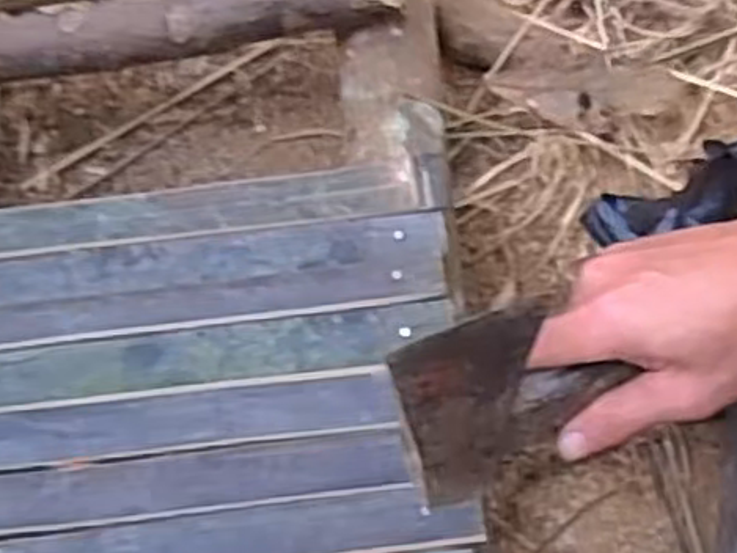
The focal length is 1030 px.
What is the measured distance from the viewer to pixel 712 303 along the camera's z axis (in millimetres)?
419

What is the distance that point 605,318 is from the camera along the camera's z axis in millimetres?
429

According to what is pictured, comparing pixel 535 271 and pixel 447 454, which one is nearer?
pixel 447 454

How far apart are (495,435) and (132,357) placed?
0.23 metres

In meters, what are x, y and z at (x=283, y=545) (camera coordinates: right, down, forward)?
(-0.042, 0.134, 0.538)

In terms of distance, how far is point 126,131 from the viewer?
30.85 inches

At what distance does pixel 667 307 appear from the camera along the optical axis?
422mm

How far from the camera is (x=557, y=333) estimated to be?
0.44 m

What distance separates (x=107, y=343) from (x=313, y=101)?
27.8 cm

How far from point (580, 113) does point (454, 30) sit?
0.12m

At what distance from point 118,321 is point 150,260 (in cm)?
3.9

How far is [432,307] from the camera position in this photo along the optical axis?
1.896ft

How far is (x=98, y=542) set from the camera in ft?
1.79

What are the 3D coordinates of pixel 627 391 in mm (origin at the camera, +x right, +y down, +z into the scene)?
(111, 49, 446)

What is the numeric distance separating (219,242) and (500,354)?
25.4cm

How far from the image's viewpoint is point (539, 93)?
2.347 ft

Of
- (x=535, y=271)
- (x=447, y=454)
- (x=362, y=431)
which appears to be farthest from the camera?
(x=535, y=271)

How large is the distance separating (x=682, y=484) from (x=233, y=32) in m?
0.39

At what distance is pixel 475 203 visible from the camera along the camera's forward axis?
2.352 ft

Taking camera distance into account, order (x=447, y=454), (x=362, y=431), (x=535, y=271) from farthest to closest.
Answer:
(x=535, y=271) > (x=362, y=431) > (x=447, y=454)

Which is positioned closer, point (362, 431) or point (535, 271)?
point (362, 431)

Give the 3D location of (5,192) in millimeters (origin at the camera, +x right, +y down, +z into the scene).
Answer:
(-271, -64, 783)
